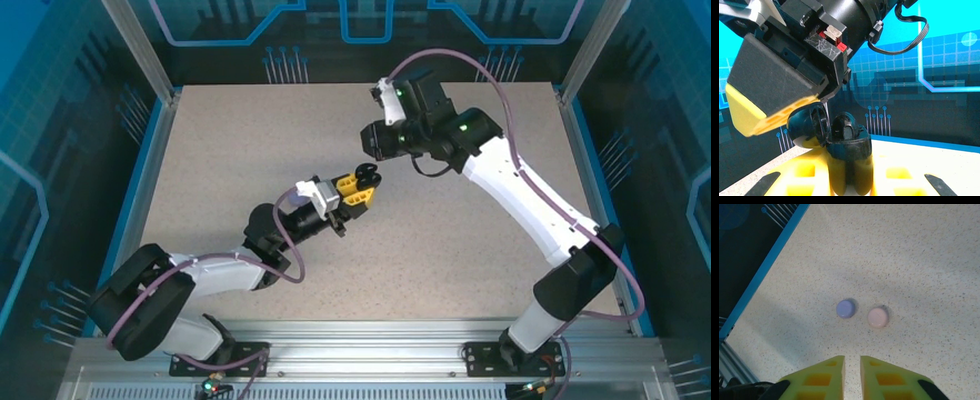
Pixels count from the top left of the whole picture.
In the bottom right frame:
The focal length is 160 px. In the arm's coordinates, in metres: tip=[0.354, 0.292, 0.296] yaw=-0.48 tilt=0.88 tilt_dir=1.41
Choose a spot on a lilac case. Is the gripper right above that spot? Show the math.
Lilac case: pixel (846, 308)
Going straight down, the gripper lands at: (899, 363)
Error right in the image ≈ -0.115 m
Error up in the image ≈ 0.132 m
Image right, in the arm's axes = (cos(yaw), sin(yaw)) = (cos(-0.48), sin(-0.48)) = (0.887, -0.462)
Image up, in the arm's axes = (-sin(yaw), cos(yaw)) = (0.462, 0.887)
Move = error right · image right + error up · image up = -0.115 · (0.887, -0.462) + 0.132 · (0.462, 0.887) = (-0.041, 0.170) m
New position = tip + move = (0.354, 0.292) + (-0.041, 0.170) = (0.313, 0.462) m
Length of the move = √((-0.041)² + 0.170²) = 0.175 m
Lined up (within 0.02 m)? 0.175 ≥ 0.02, so no
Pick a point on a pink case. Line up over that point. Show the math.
Pink case: pixel (877, 317)
Going straight down, the gripper lands at: (899, 363)
Error right in the image ≈ -0.036 m
Error up in the image ≈ 0.101 m
Image right, in the arm's axes = (cos(yaw), sin(yaw)) = (cos(-0.48), sin(-0.48)) = (0.887, -0.462)
Image up, in the arm's axes = (-sin(yaw), cos(yaw)) = (0.462, 0.887)
Move = error right · image right + error up · image up = -0.036 · (0.887, -0.462) + 0.101 · (0.462, 0.887) = (0.015, 0.106) m
New position = tip + move = (0.354, 0.292) + (0.015, 0.106) = (0.369, 0.398) m
Length of the move = √(0.015² + 0.106²) = 0.107 m
Lined up before the move (within 0.02 m)? 0.107 ≥ 0.02, so no
